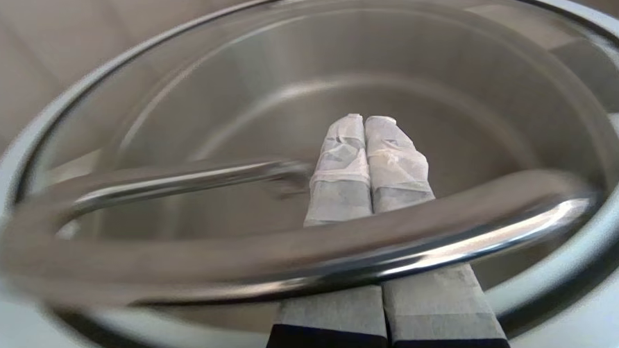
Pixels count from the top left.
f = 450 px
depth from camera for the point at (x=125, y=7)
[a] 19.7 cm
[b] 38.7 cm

b

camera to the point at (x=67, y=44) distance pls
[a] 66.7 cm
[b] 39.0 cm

b

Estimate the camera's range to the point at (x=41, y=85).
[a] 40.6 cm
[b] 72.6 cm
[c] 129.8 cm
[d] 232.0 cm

a

